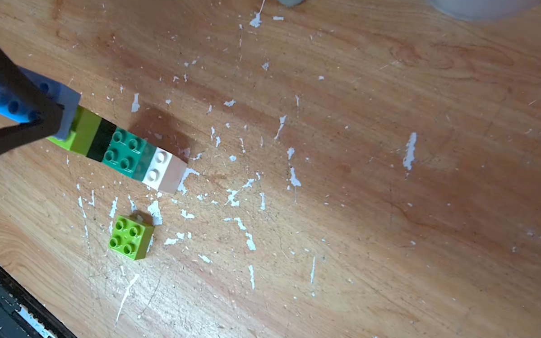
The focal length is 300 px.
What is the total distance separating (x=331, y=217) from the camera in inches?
10.57

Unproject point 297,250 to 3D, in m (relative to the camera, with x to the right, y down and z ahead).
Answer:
(0.021, 0.065, 0.265)

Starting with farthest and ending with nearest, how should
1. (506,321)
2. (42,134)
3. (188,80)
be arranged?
(188,80) → (506,321) → (42,134)

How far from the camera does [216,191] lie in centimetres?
28.1

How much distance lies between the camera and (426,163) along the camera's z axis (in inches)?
10.65

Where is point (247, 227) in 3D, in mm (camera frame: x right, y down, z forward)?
(-22, 49, 272)

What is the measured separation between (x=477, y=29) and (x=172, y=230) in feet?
0.958

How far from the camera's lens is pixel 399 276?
10.09 inches

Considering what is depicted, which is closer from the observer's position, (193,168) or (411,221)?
(411,221)

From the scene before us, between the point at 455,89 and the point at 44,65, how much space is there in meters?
0.415

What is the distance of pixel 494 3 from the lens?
0.271 m

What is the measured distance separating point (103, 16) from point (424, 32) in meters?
0.316

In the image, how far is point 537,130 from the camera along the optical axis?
268mm

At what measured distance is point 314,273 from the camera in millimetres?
261

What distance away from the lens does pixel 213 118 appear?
0.964 feet

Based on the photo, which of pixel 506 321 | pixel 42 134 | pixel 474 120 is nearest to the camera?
pixel 42 134

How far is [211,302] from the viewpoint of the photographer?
0.263 meters

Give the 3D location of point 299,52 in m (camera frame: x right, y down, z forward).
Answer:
(0.022, -0.097, 0.297)

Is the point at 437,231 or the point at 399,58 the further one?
the point at 399,58

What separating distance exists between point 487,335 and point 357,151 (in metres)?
0.151

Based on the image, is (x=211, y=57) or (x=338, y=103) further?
(x=211, y=57)

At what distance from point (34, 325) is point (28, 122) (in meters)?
0.245

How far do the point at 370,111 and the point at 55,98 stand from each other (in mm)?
242
